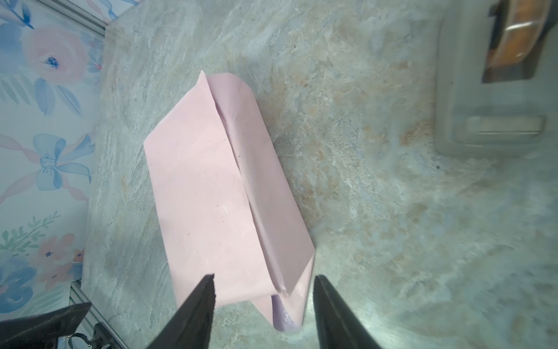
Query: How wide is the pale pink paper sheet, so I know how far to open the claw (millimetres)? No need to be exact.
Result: about 158 millimeters
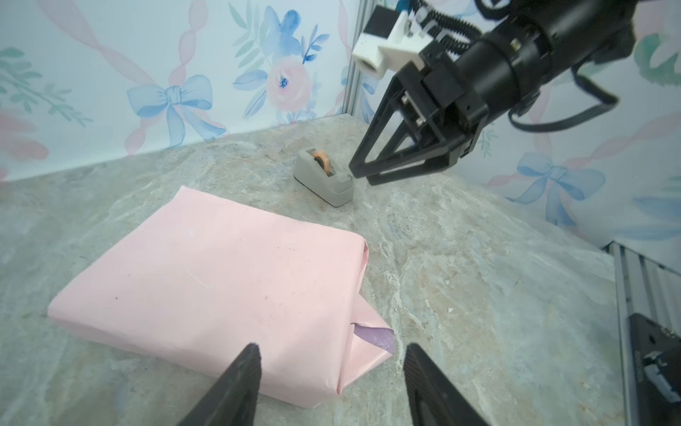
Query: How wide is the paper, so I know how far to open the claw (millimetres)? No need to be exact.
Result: about 144 millimeters
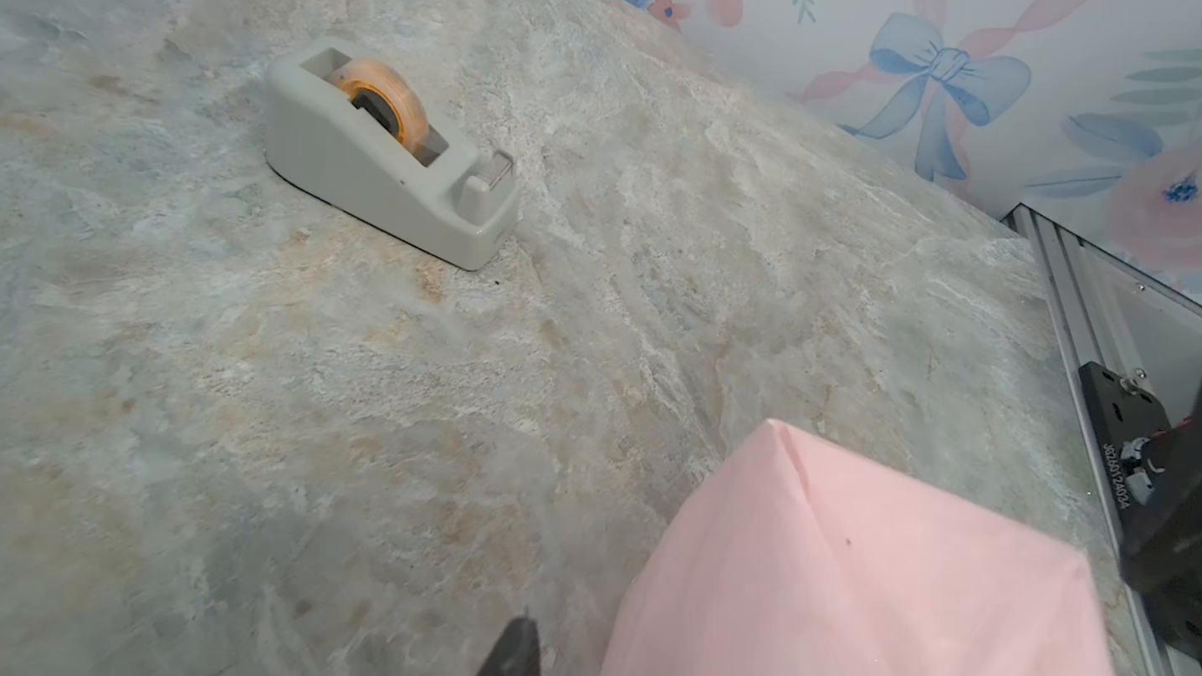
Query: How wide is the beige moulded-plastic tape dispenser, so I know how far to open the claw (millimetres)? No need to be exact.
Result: about 63 millimeters
